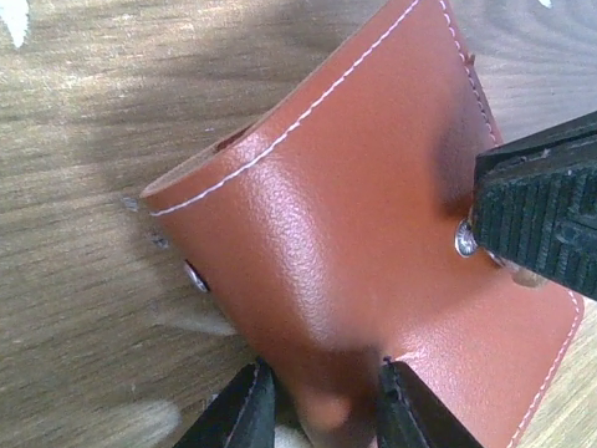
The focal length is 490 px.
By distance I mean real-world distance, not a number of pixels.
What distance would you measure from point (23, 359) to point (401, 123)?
0.243 ft

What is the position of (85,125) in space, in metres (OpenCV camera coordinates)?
(-0.034, -0.016, 0.079)

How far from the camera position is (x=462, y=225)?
0.10m

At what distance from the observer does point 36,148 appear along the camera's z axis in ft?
0.25

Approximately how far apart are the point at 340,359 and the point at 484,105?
6.3 cm

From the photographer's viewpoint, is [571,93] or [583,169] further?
[571,93]

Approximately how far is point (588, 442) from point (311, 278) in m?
0.16

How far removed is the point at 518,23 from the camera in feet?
0.45

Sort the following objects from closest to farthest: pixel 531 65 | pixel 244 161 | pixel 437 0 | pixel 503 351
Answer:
pixel 244 161 → pixel 437 0 → pixel 503 351 → pixel 531 65

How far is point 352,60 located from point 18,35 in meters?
0.05

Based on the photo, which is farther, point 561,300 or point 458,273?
point 561,300

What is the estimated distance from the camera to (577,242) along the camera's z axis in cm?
8.6

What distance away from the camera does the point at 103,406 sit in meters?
0.08

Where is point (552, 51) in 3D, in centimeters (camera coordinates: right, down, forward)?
(7.9, -5.4, 14.8)

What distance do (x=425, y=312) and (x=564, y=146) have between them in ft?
0.13

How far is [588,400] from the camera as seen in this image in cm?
17.2

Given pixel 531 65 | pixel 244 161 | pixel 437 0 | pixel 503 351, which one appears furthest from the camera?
pixel 531 65

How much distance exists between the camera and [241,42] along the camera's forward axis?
93 millimetres

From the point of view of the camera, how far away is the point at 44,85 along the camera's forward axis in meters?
0.08

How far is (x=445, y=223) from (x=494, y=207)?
0.01 meters

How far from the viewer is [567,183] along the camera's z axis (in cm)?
7.8

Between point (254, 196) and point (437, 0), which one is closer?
point (254, 196)

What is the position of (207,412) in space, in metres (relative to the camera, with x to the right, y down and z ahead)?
(-0.014, 0.028, 0.074)
